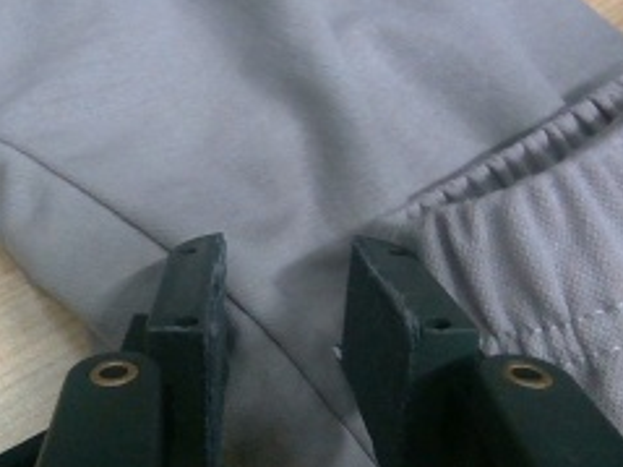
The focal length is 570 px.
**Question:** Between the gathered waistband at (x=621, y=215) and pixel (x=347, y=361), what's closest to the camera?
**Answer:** pixel (x=347, y=361)

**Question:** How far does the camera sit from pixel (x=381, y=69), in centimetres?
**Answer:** 17.4 centimetres

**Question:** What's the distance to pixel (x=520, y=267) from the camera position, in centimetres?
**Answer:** 12.0 centimetres

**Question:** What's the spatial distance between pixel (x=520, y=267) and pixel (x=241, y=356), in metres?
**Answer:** 0.059 metres

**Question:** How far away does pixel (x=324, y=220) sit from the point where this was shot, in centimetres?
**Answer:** 13.8 centimetres

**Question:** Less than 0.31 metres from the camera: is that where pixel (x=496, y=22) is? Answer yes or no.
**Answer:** yes

